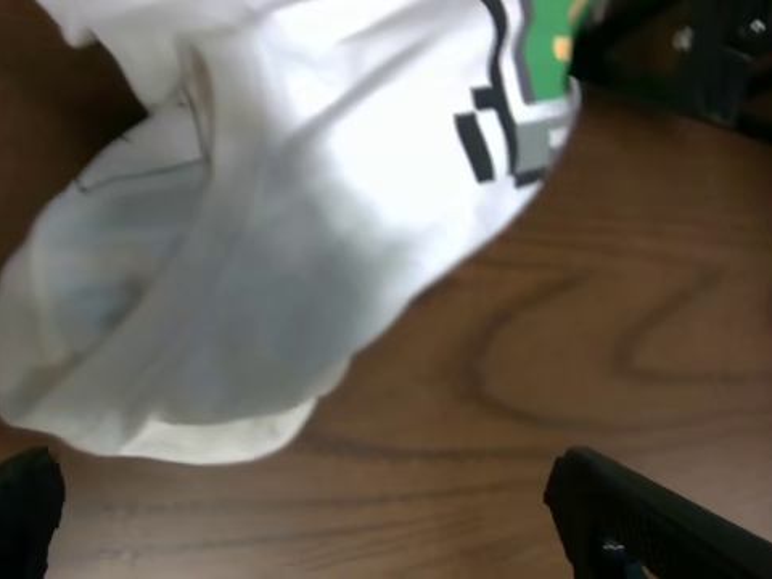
### left or right of the gripper, the fabric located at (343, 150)?
Right.

### How much higher or lower than the tool line is the fabric, as seen by the wrist camera? Roughly is fine.
Up by 4cm.

### How far ahead of the fingertips is the fabric, measured along the gripper's pointing direction? Roughly is fine.
~9cm.

